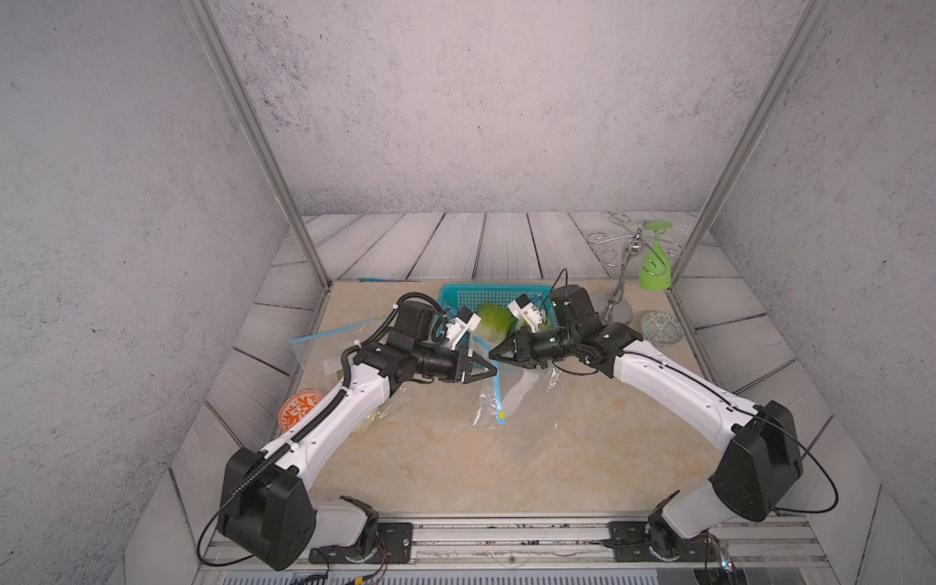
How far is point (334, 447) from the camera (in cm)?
48.2
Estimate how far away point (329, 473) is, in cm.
84.4
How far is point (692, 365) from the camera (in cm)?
104.0
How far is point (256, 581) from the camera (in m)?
0.71
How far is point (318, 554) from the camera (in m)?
0.73
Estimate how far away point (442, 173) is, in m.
0.99
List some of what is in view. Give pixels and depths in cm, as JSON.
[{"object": "green plastic goblet", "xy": [656, 269], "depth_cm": 86.7}, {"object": "aluminium front rail", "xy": [465, 540], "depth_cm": 76.0}, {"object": "silver metal cup rack", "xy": [626, 234], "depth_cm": 93.1}]
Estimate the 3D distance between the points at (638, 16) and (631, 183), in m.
0.38
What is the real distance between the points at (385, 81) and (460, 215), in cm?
38.6
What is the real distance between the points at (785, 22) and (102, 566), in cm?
151.9
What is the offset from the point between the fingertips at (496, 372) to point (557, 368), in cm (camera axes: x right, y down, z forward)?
11.1, -1.5, -5.0
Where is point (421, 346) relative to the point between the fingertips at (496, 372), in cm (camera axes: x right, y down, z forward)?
-13.8, -5.7, -6.5
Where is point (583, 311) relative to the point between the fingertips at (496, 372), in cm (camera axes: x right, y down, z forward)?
14.3, -12.2, -10.4
